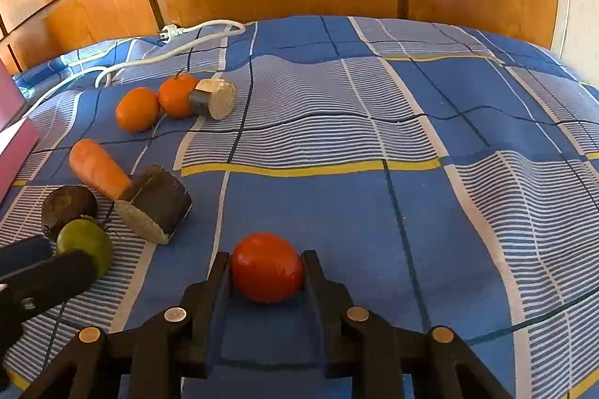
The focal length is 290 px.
Calling sorted(objects, key=lambda o: o.y) on pixel coordinates with y pointing down, which is last, the carrot or the red tomato at (265, 265)? The red tomato
Cutting a strip off one side of this photo to lose the red tomato at (265, 265) but keep the orange fruit at (137, 110), which side should I cut, left or right? Right
For a narrow frame that holds only half the photo, right or left, which half should go in so the green fruit at (83, 235) is included? Left
After rotating the picture a whole turn, is the red tomato at (265, 265) on the right or left of the orange fruit at (137, 110)? Right
If you pan a magnifier upward starting at the photo's bottom edge, which of the carrot or the red tomato at (265, 265) does it pass over first? The red tomato
